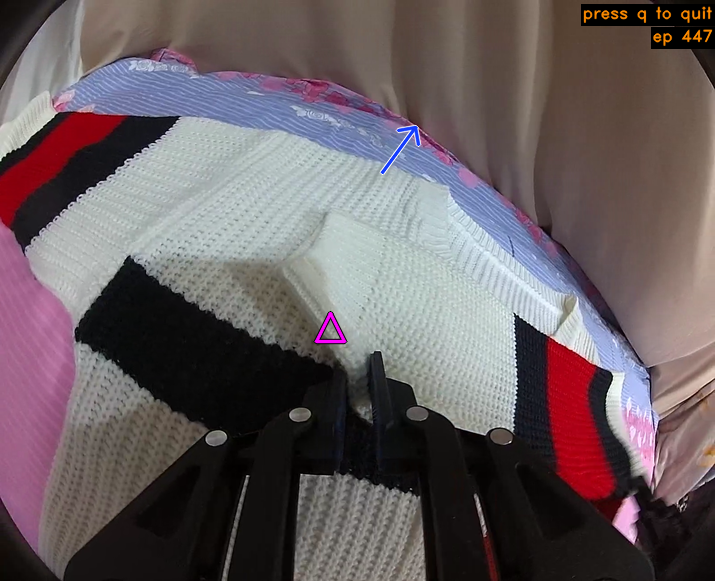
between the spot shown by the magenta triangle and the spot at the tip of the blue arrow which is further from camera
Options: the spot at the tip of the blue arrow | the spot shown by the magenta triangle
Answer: the spot at the tip of the blue arrow
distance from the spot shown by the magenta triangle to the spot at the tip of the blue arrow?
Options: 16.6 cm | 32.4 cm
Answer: 32.4 cm
